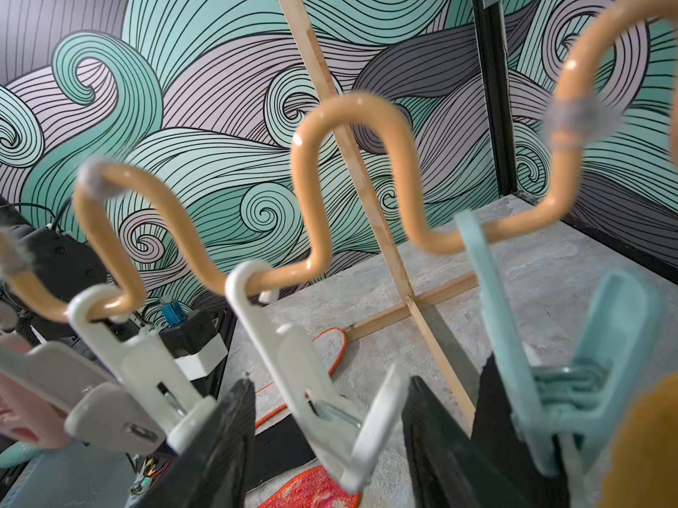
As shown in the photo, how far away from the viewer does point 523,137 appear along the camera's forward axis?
58.7 centimetres

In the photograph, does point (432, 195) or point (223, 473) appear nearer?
point (223, 473)

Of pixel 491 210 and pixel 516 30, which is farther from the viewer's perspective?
pixel 491 210

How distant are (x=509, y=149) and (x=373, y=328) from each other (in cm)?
46.5

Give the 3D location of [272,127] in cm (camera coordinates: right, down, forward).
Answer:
(-13.8, -24.5, 58.3)

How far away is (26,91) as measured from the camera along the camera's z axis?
0.498 metres

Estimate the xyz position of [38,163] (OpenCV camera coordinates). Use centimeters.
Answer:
(-62.5, -17.6, 55.3)

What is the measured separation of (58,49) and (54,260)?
0.515 meters

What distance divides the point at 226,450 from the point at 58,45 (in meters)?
0.736

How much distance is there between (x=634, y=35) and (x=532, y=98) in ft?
0.568

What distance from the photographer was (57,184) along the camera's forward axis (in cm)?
57.6

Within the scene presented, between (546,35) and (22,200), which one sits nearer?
(546,35)

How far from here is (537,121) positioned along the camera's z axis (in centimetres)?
54.2

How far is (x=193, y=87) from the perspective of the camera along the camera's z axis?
1.748ft

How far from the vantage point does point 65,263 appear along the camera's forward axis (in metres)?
0.220

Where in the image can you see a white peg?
(305,373)

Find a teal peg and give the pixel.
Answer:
(596, 352)

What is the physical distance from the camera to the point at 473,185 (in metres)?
0.695

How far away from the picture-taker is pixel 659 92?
14.12 inches

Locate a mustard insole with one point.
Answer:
[665,439]
